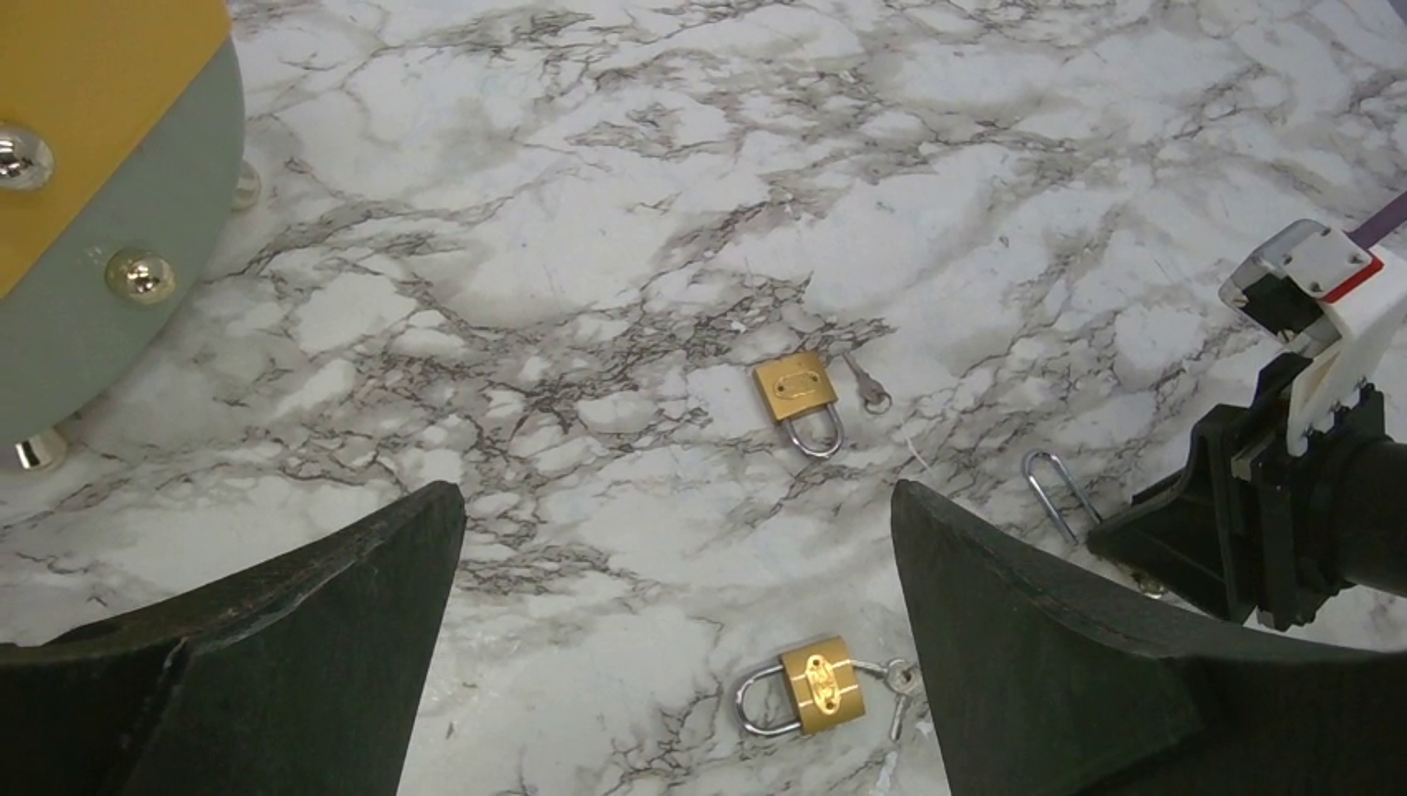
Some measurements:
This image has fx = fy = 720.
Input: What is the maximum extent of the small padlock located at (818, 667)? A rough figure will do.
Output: 2 inches
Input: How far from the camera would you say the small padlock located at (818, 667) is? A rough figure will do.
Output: 13 inches
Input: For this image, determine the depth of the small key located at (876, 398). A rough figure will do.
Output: 16 inches
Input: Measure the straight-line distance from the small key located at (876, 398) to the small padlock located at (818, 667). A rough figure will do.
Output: 6 inches
